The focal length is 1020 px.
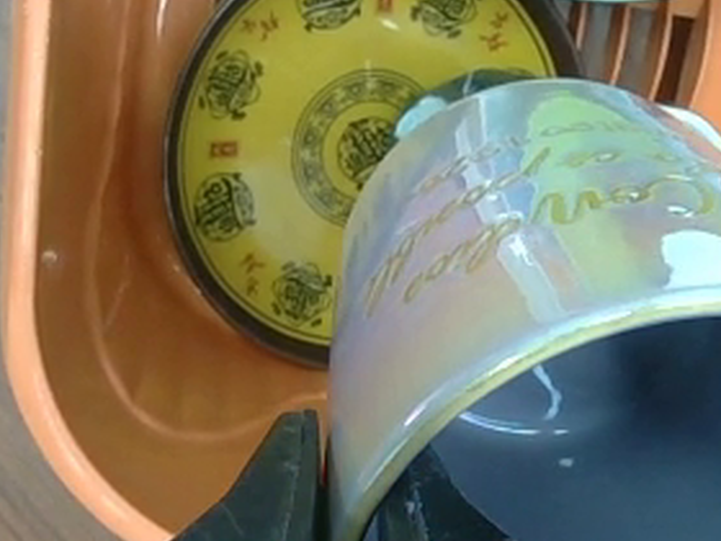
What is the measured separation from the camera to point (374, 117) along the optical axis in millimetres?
347

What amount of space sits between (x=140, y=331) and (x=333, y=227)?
85mm

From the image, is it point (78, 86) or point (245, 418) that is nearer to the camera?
point (78, 86)

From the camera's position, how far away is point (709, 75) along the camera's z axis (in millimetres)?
373

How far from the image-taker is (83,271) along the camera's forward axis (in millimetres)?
270

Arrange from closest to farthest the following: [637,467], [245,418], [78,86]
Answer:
1. [637,467]
2. [78,86]
3. [245,418]

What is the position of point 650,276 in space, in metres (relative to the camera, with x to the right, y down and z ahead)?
(0.031, 0.001, 0.108)

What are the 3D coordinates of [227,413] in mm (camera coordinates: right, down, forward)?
(-40, 43, 306)

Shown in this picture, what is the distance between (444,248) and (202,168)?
208mm

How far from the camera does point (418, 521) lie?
98 millimetres

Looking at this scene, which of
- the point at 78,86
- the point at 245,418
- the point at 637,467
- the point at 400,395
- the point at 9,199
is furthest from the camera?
the point at 245,418

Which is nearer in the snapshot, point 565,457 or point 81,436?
point 565,457

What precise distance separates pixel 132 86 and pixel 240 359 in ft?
0.318

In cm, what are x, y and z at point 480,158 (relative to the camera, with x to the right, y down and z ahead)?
(1.8, -1.7, 15.4)

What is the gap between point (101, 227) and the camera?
0.294m

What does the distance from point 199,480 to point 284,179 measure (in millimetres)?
118

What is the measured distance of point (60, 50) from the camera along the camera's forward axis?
0.216m

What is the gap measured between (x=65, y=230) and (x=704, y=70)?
0.240m

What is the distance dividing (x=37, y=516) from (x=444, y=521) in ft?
1.139

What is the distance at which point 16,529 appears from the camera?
1.335ft

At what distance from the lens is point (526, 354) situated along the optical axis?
0.102 meters

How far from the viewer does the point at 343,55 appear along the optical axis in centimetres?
33.7

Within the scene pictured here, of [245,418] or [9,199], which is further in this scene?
[245,418]
